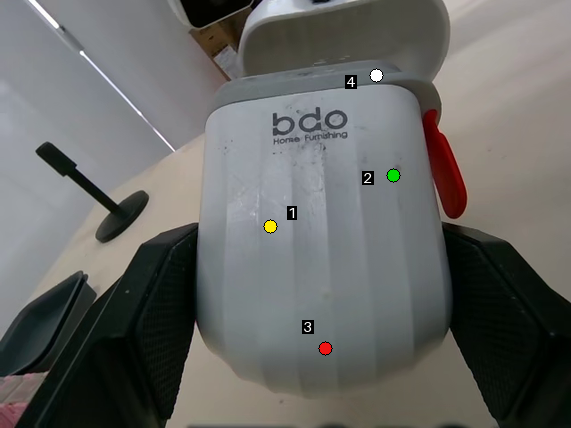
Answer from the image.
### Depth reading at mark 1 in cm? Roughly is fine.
approximately 8 cm

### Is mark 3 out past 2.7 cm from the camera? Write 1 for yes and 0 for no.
1

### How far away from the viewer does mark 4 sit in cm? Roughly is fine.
approximately 9 cm

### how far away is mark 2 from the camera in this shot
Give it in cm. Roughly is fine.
approximately 8 cm

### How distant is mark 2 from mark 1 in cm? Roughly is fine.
approximately 3 cm

